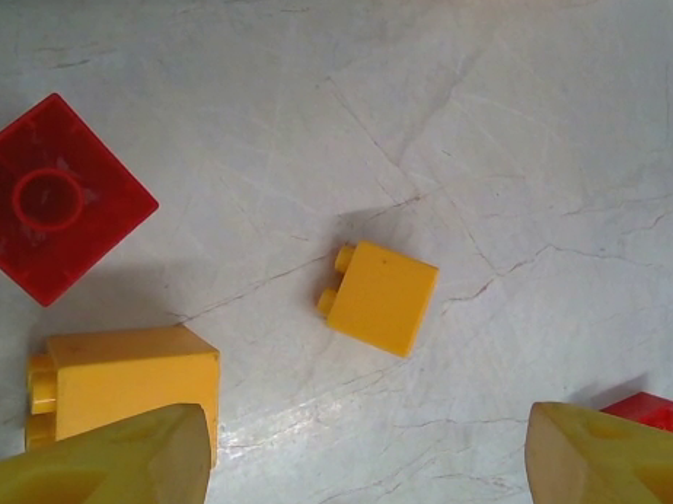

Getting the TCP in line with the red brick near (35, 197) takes 6.8 cm left and 2.5 cm up.
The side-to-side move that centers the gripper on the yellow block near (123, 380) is 5.8 cm left.
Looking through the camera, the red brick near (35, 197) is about 11.8 cm away.
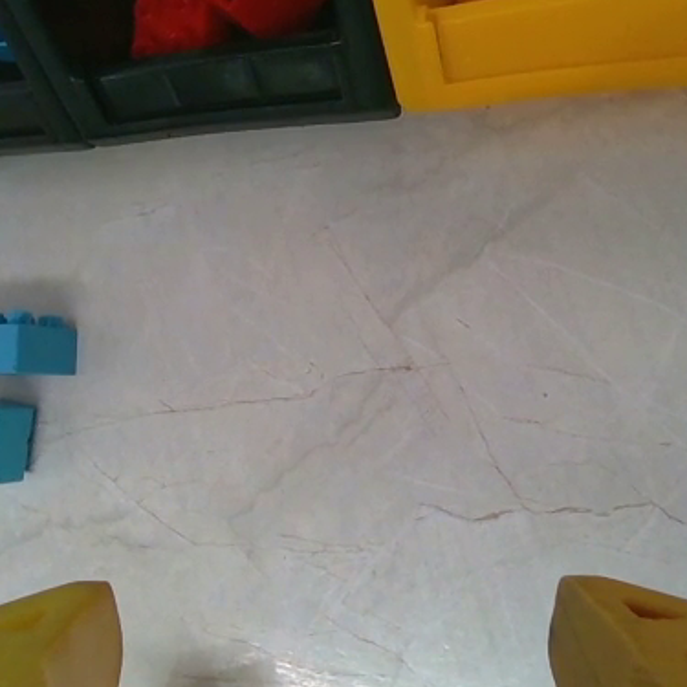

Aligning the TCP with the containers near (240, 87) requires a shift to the left.
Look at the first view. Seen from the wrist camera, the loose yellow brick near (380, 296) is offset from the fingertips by 0.6 cm right.
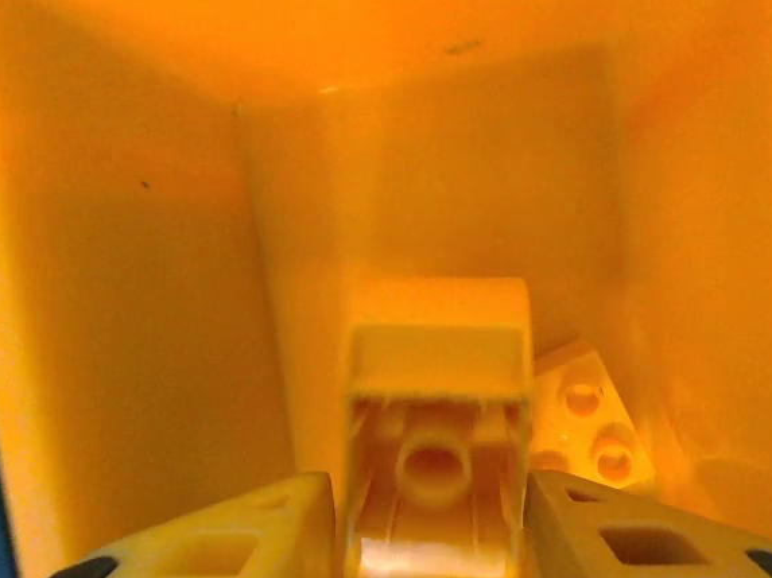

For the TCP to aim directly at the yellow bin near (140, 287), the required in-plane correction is 5.5 cm left and 3.0 cm up.
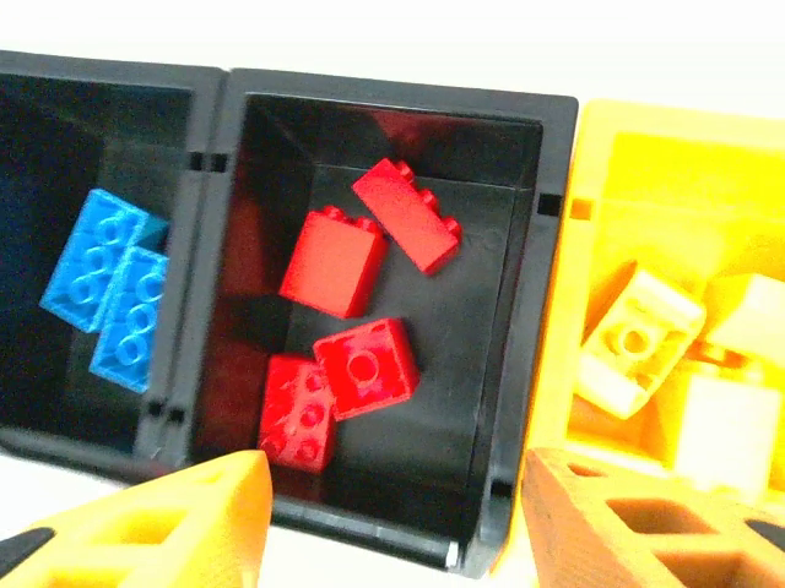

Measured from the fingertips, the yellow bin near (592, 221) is 10.0 cm away.
